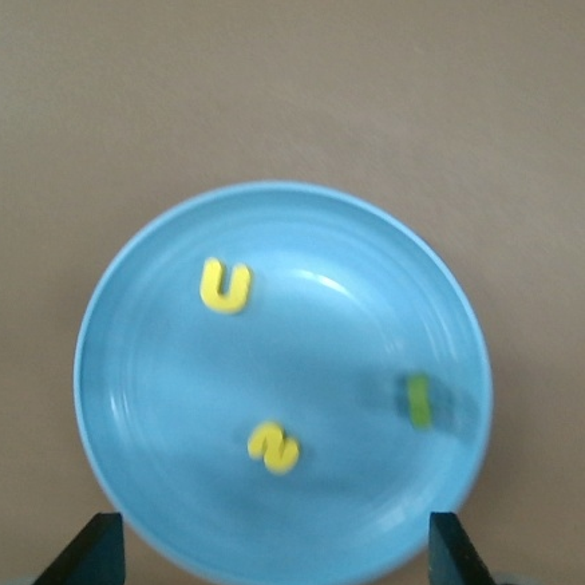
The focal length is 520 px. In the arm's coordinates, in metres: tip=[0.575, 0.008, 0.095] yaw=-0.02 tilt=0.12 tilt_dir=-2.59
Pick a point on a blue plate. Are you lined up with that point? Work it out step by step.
Blue plate: pixel (355, 311)
Spot straight below the gripper: (311, 418)
Error right in the picture: about 0.023 m
Error up in the picture: about 0.054 m
Picture right, in the arm's axes = (cos(yaw), sin(yaw)) = (cos(-0.02), sin(-0.02)) = (1.000, -0.020)
Picture up, in the arm's axes = (-sin(yaw), cos(yaw)) = (0.020, 1.000)
Move = error right * picture right + error up * picture up = 0.023 * (1.000, -0.020) + 0.054 * (0.020, 1.000) = (0.024, 0.054) m
Goal = tip + move = (0.575, 0.008) + (0.024, 0.054) = (0.599, 0.062) m
Length of the move = sqrt(0.024^2 + 0.054^2) = 0.059 m
Lined up (within 0.02 m)? 0.059 >= 0.02, so no
